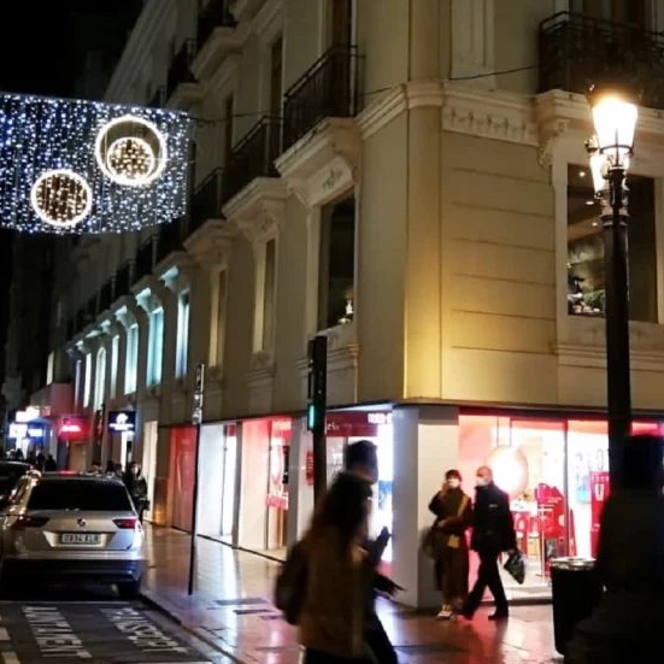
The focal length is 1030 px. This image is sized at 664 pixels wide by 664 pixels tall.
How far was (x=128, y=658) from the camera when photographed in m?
9.67

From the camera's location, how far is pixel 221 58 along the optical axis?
22.9 m

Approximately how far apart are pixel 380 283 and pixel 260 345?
589 centimetres

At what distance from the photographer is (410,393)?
13.3 m

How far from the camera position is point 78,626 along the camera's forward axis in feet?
38.0

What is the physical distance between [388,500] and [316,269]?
13.6 ft

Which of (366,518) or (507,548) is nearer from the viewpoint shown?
(366,518)

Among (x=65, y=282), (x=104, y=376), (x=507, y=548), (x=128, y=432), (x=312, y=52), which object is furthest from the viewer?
(x=65, y=282)

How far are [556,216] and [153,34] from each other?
2098 cm

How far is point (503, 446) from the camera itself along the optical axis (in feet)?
46.5

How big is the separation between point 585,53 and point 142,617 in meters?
9.55

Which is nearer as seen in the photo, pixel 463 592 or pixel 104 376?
pixel 463 592

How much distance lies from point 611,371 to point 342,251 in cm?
822

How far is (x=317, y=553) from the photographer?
5.54 meters

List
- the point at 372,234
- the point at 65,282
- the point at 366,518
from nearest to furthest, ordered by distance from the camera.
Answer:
1. the point at 366,518
2. the point at 372,234
3. the point at 65,282

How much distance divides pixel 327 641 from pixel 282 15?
16.0 meters

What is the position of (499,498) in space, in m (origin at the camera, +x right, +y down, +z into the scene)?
(1.99, 1.98, 12.22)

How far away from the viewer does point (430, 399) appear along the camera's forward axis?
13138 mm

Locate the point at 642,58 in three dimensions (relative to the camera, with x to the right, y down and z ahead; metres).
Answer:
(4.52, -3.98, 14.83)

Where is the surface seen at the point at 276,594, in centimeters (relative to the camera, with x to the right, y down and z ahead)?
(-30, 143, 562)

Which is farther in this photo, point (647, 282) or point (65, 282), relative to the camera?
point (65, 282)

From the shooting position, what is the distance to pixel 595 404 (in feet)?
47.1

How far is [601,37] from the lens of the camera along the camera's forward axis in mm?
14588
